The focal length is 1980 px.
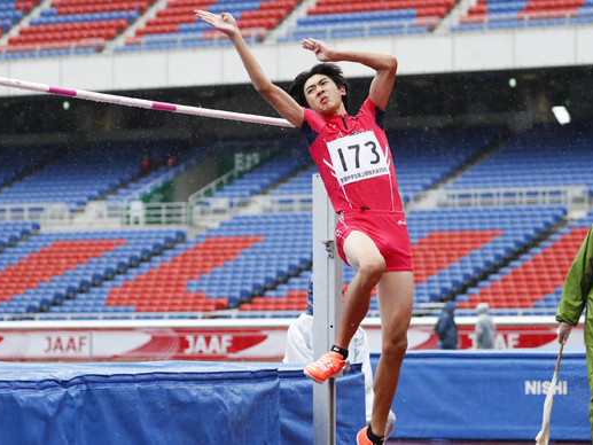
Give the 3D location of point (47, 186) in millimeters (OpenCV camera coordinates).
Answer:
(-5954, -864, 47437)

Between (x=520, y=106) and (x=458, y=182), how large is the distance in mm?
4959

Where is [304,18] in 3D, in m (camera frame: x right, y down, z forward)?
(0.18, -4.69, 45.60)

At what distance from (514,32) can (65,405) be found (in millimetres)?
32497

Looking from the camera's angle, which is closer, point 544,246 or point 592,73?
point 544,246

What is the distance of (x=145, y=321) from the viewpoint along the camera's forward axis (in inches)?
1204

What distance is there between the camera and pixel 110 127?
2018 inches

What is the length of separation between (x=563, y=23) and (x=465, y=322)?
12335 millimetres

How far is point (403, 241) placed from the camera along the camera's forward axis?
8.72 metres

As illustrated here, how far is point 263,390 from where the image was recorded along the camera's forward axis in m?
9.13

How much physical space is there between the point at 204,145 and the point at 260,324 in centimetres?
2022

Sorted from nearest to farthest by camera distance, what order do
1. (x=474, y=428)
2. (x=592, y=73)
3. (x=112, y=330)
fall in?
(x=474, y=428) < (x=112, y=330) < (x=592, y=73)

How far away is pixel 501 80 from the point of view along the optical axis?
45778mm

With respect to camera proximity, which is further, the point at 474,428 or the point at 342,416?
the point at 474,428

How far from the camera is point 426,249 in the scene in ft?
122

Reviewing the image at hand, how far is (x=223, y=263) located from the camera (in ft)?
126

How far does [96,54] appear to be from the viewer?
144 ft

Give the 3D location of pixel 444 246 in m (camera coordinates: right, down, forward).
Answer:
(2.78, 0.44, 37.18)

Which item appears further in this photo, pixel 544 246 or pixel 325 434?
pixel 544 246

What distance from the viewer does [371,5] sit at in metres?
44.9

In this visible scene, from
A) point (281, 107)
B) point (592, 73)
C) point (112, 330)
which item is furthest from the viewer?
point (592, 73)

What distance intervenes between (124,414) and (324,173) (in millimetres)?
1577

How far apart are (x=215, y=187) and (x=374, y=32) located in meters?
6.03
